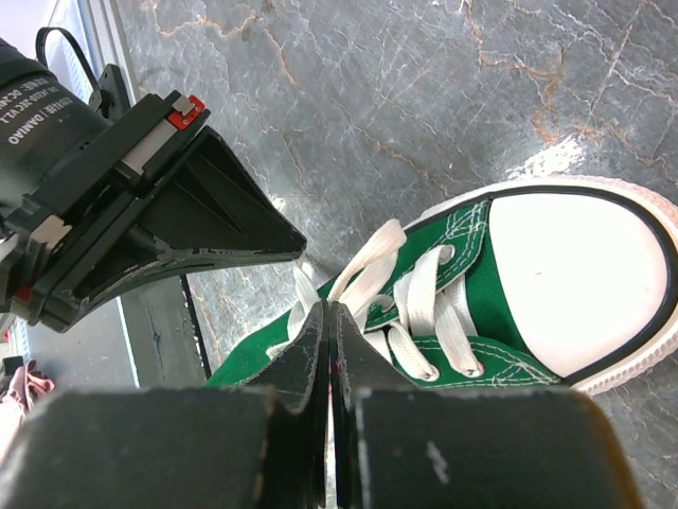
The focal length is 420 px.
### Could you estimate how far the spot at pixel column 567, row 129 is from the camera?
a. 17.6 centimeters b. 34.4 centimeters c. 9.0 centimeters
a. 17.6 centimeters

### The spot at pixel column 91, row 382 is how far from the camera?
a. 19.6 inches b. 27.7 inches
a. 19.6 inches

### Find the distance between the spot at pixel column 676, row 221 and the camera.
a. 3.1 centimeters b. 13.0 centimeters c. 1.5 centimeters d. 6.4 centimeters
b. 13.0 centimeters

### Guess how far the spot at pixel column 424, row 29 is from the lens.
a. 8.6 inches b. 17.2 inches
a. 8.6 inches

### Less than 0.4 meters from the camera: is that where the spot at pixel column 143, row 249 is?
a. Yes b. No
a. Yes

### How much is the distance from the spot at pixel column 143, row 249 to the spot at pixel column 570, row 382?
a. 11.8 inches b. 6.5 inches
b. 6.5 inches

